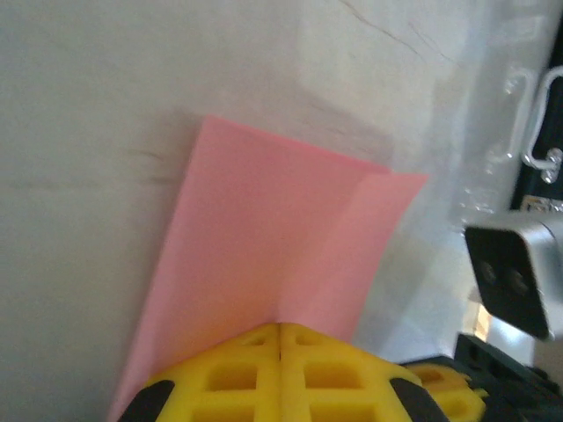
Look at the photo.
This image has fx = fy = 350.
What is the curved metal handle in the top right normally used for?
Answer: It is normally used for gripping something to pull, lift or carry it.
Does the camera see the paper seen at column 265, row 237 from a shorter distance than point column 486, row 266?
Answer: yes
Tell me the distance from the camera to point column 158, row 212. [centimeters]
Answer: approximately 6.2 centimetres
Give me the depth of point column 443, row 154. [centimeters]
Answer: approximately 17.6 centimetres
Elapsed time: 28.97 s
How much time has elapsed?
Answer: 28.97 s
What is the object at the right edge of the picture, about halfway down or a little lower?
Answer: It is a silver device with a dark front face, which looks like a camera.
In terms of distance from the camera, by what margin does point column 420, row 72 exceed point column 281, row 61 in centimeters?
Answer: approximately 5.5 centimetres
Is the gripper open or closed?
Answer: The gripper is closed, with its yellow fingers together.
